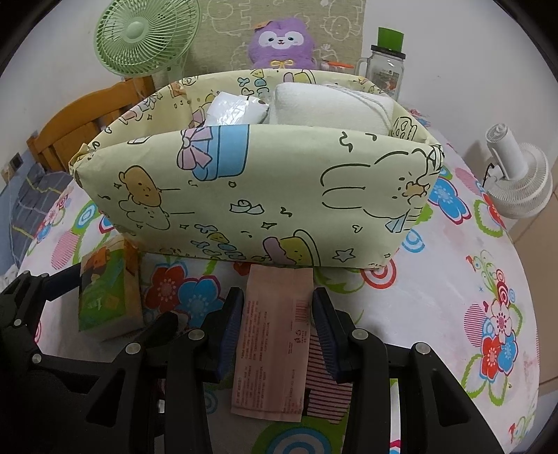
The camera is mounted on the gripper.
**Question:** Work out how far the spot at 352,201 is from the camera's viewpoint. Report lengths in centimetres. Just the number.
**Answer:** 8.6

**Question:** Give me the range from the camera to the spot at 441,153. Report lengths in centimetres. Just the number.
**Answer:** 6.5

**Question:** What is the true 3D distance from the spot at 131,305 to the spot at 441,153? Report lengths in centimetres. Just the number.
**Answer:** 18.3

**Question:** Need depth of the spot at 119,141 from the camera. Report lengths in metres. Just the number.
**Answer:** 0.108

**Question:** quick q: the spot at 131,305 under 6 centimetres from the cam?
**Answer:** no

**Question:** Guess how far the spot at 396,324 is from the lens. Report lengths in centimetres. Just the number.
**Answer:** 11.8

